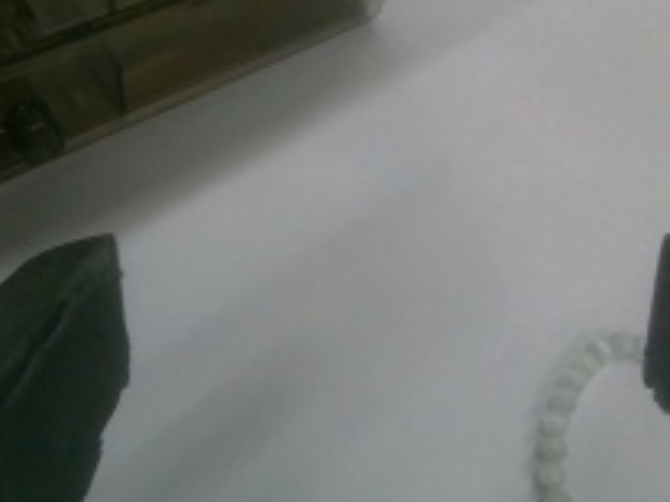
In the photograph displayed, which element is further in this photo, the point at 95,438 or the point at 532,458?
the point at 532,458

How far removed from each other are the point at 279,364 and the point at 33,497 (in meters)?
0.085

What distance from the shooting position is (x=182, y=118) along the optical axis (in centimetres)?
17.4

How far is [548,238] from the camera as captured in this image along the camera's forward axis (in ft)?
0.596

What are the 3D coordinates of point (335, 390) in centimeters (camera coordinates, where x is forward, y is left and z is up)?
(15.2, 0.0, -3.0)

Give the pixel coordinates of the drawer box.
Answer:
[4, 24]

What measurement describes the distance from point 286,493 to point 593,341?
8.3 centimetres

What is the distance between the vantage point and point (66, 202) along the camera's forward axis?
0.157 metres

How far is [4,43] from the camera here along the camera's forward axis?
0.380 ft

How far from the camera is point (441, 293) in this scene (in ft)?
0.551

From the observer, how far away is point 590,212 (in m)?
0.188

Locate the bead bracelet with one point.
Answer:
(584, 490)

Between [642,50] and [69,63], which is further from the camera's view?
[642,50]

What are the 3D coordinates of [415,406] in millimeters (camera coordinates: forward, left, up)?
(154, -17, -34)

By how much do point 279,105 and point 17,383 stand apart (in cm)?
12.8

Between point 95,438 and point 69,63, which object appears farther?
point 69,63

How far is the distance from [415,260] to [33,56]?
0.313 feet

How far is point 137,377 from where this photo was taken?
0.472 feet

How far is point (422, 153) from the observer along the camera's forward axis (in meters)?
0.185
